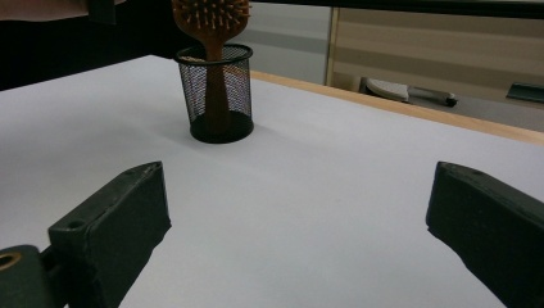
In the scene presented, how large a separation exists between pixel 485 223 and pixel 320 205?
0.178 meters

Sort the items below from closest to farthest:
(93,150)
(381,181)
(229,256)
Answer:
(229,256) → (381,181) → (93,150)

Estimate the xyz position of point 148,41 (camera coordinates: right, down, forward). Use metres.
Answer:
(-0.506, -0.460, 1.139)

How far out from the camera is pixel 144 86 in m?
0.502

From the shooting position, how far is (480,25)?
3.567 feet

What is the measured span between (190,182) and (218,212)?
2.07 inches

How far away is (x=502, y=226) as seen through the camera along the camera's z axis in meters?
0.070

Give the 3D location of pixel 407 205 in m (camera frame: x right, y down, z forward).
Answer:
(0.122, 0.047, 0.249)

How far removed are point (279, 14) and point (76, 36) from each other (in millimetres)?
981

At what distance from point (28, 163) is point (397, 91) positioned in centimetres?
192.2

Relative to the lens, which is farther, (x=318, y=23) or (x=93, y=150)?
(x=318, y=23)

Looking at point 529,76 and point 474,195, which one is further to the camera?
point 529,76

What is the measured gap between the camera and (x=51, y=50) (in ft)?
2.828

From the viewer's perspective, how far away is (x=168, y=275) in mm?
192

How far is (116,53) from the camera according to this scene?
1.032 meters

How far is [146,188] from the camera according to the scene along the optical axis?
2.95 inches

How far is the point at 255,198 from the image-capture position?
258 mm

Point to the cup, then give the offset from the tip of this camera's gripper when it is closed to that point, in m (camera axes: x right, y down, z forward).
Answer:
[218, 96], offset (-0.068, -0.070, 0.200)
